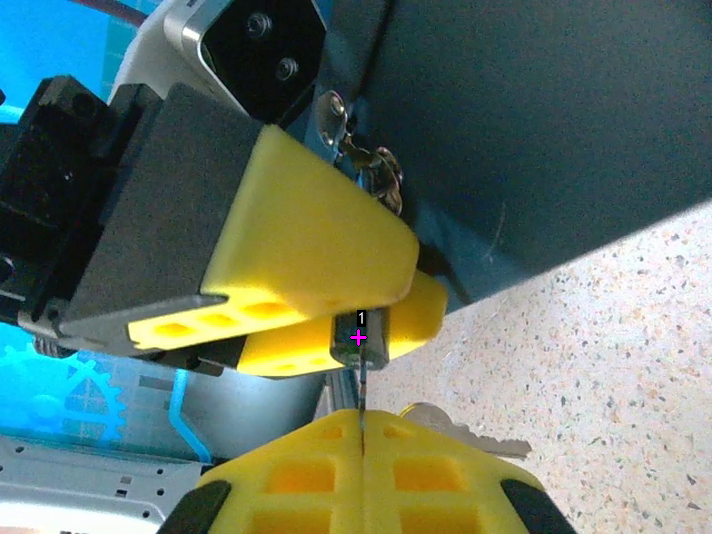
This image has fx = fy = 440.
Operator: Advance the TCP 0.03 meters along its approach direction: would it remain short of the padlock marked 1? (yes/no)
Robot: No
